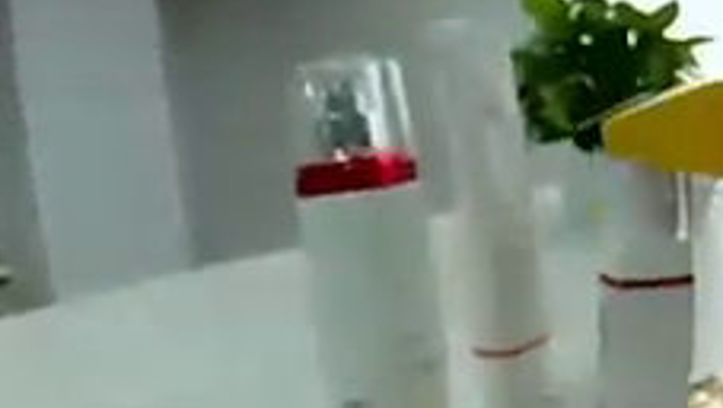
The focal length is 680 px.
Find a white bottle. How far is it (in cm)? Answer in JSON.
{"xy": [364, 221], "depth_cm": 23.2}
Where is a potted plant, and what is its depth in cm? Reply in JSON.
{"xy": [597, 49], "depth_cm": 83.4}
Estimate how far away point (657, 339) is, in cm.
17.9
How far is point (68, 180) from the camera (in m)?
2.637
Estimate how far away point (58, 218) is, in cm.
260.4
